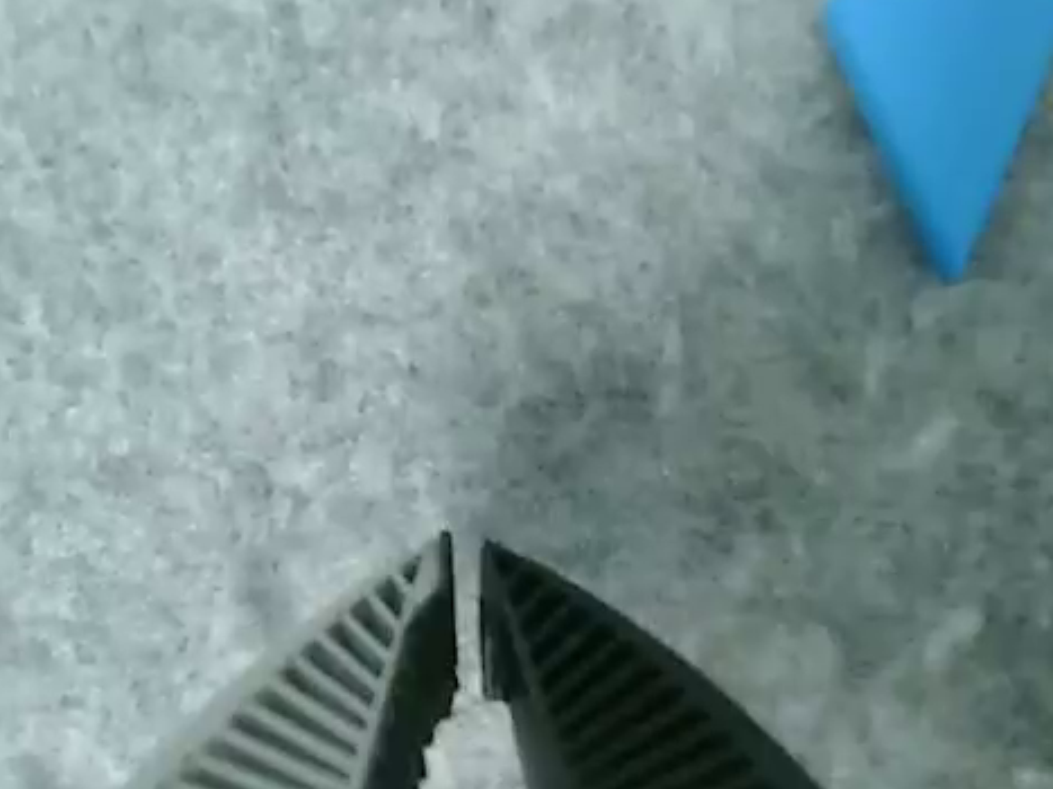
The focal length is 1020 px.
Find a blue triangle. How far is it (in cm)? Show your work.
Pixel: (966, 43)
Endpoints: (828, 8), (1038, 97)
Span in the image = √((1038 - 828)² + (97 - 8)²) = 228 px
True span ≈ 2.4 cm
Distance from the camera = focal length · true span / span in the image = 1020 · 2.4 / 228 = 10.7 cm
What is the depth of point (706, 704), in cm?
9.7
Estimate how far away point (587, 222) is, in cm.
12.4
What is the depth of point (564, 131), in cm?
12.3
